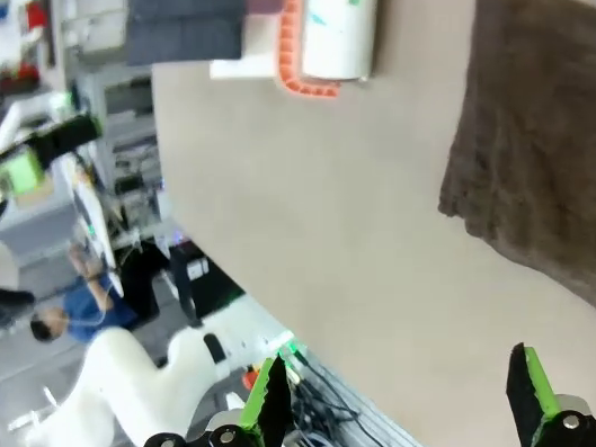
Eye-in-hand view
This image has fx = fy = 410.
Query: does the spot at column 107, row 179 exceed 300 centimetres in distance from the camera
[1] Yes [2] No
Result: [2] No
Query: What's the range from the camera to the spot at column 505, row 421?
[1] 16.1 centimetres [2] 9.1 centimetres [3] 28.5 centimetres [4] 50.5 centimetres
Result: [3] 28.5 centimetres
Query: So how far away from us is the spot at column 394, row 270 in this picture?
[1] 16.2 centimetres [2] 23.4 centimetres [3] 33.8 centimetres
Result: [3] 33.8 centimetres
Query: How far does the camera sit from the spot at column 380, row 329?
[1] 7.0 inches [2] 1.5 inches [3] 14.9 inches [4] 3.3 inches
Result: [3] 14.9 inches
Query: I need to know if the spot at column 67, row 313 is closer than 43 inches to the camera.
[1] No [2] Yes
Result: [1] No
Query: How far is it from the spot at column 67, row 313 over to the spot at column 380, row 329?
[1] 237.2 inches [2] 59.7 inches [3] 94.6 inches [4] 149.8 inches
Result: [3] 94.6 inches
